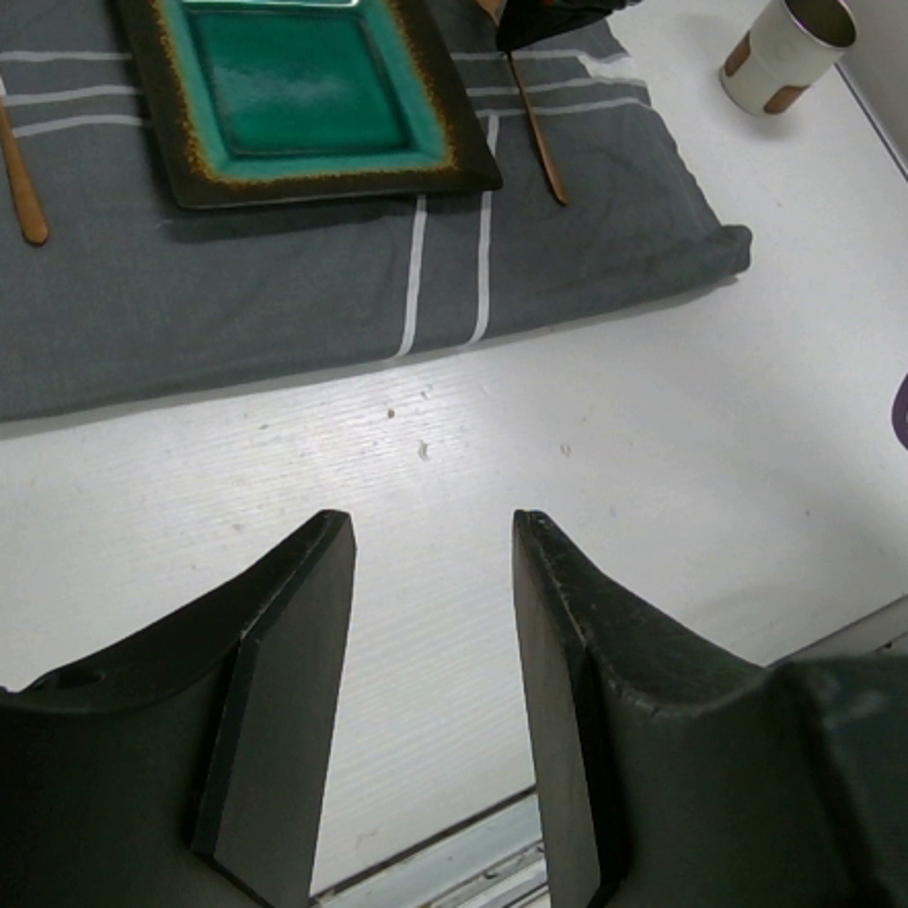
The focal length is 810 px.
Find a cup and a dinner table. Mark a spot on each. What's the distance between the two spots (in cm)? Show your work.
Cup: pixel (783, 46), depth ≈ 62.9 cm
Dinner table: pixel (660, 448), depth ≈ 50.7 cm
Gap in the image plane ≈ 34.1 cm
Depth gap = 62.9 − 50.7 = 12.2 cm
Total distance = √(gap in the image plane² + depth gap²) = √(34.1² + 12.2²) = 36.2 cm
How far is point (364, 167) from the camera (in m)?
0.491
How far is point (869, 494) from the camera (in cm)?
55.9
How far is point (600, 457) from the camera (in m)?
0.488
